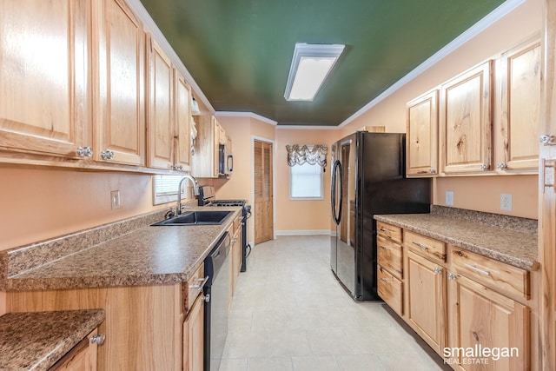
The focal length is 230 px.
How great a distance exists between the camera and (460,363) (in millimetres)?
1399

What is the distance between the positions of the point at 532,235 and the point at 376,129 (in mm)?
1814

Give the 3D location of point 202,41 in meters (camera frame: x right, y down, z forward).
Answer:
(-0.72, -1.37, 2.16)

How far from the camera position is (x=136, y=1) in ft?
5.44

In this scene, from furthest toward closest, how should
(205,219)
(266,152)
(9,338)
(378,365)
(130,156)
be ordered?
1. (266,152)
2. (205,219)
3. (378,365)
4. (130,156)
5. (9,338)

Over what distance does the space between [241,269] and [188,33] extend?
287 centimetres

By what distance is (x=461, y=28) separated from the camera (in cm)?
196

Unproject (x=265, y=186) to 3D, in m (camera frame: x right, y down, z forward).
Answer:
(-0.28, 0.02, 4.96)

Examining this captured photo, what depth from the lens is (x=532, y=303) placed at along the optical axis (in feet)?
3.44

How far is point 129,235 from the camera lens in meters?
1.49

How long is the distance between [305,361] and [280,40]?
2704 mm

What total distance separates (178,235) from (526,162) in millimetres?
2135

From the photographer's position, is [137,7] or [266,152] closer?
[137,7]

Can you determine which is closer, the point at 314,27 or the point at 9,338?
the point at 9,338

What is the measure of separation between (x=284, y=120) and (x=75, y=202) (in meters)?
4.26

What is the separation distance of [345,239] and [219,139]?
2162 millimetres

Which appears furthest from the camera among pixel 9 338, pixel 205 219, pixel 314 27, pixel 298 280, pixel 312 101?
pixel 312 101

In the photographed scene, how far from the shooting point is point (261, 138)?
477cm

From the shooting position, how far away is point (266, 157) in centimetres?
502

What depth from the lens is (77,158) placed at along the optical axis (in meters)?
0.86

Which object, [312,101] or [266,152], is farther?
[266,152]

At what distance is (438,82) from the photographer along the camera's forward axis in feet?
7.82

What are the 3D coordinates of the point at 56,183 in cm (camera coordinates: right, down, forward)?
(-106, -1, 108)
